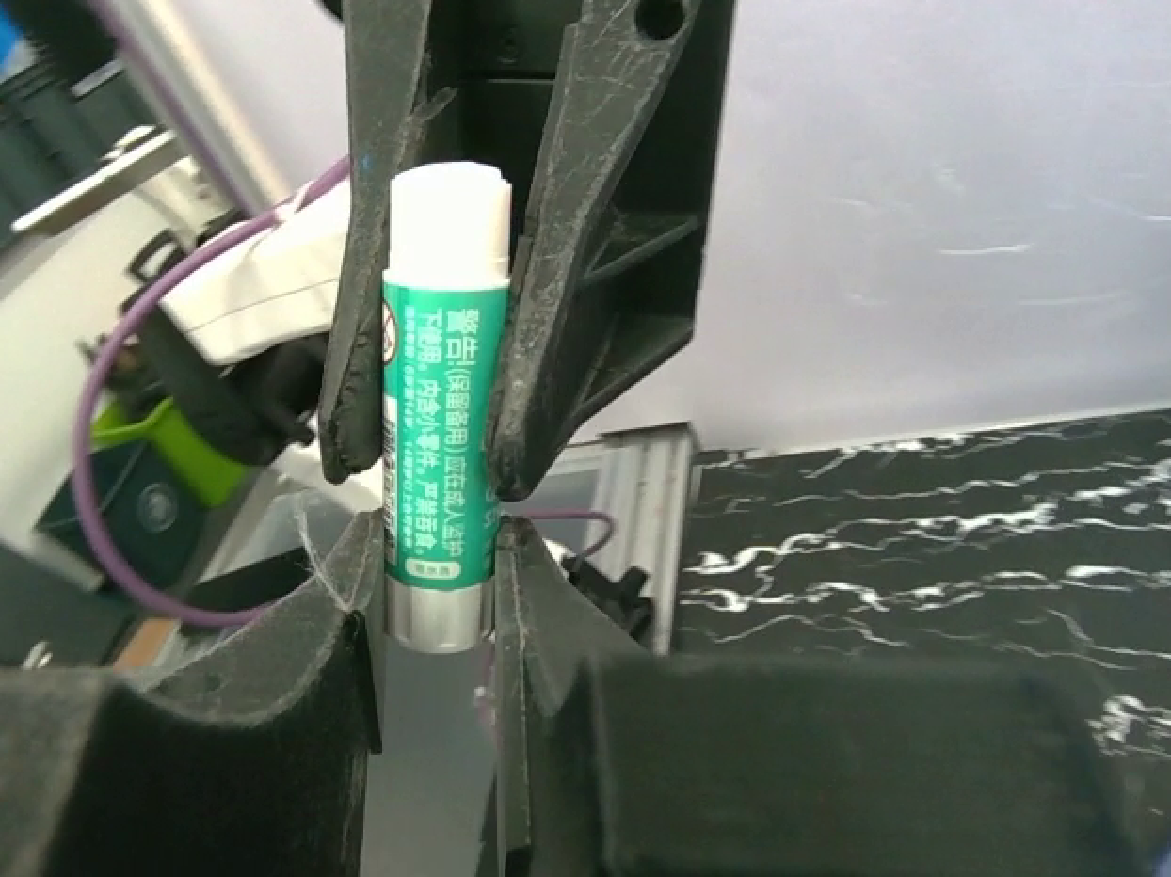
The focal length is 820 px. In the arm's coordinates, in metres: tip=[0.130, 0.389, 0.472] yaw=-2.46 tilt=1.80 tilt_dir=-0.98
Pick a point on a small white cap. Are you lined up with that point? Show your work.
Small white cap: at (447, 194)
Spot straight below the gripper: (447, 530)
Offset right in the image ~ 0.026 m
Offset up in the image ~ -0.003 m
Image right, in the arm's axes = (cos(yaw), sin(yaw)) = (cos(-2.46), sin(-2.46)) = (-0.777, -0.630)
Image up, in the arm's axes = (-sin(yaw), cos(yaw)) = (0.630, -0.777)
Move = offset right * image right + offset up * image up = 0.026 * (-0.777, -0.630) + (-0.003) * (0.630, -0.777) = (-0.022, -0.014) m
Target = tip + move = (0.130, 0.389) + (-0.022, -0.014) = (0.108, 0.375) m
Length of the move = sqrt((-0.022)**2 + (-0.014)**2) = 0.026 m
Lined up (within 0.02 m)? 0.026 >= 0.02, so no
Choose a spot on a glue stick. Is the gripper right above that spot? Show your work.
Glue stick: at (447, 283)
Spot straight below the gripper: (447, 530)
Offset right in the image ~ 0.022 m
Offset up in the image ~ -0.008 m, ignoring height (the point only appears above the landing spot because of the viewpoint)
Image right, in the arm's axes = (cos(yaw), sin(yaw)) = (cos(-2.46), sin(-2.46)) = (-0.777, -0.630)
Image up, in the arm's axes = (-sin(yaw), cos(yaw)) = (0.630, -0.777)
Move = offset right * image right + offset up * image up = 0.022 * (-0.777, -0.630) + (-0.008) * (0.630, -0.777) = (-0.022, -0.008) m
Target = tip + move = (0.130, 0.389) + (-0.022, -0.008) = (0.108, 0.381) m
Length of the move = sqrt((-0.022)**2 + (-0.008)**2) = 0.023 m
Lined up (within 0.02 m)? 0.023 >= 0.02, so no
